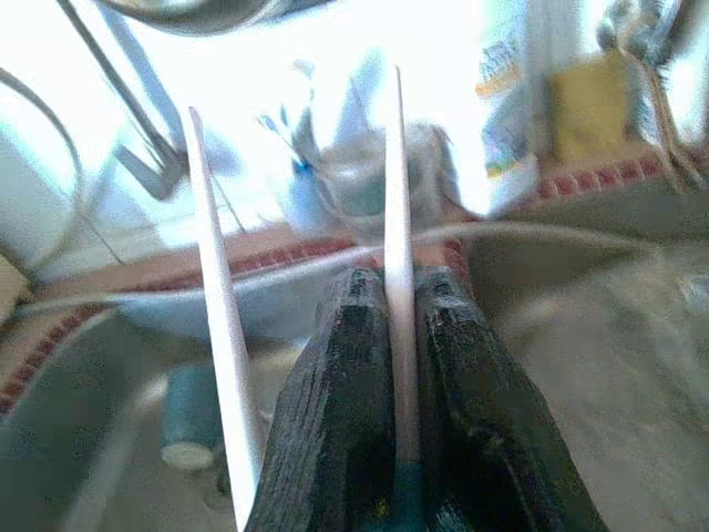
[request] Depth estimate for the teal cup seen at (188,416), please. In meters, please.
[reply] Roughly 0.483 m from the viewpoint.
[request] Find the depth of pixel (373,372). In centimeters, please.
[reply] That's 6.3 cm.
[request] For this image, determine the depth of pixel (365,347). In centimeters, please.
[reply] Close to 6.7 cm.
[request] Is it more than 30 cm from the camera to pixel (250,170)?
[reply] yes
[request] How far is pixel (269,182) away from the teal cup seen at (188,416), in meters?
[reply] My estimate is 0.275 m.
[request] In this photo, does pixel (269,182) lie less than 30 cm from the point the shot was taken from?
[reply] no
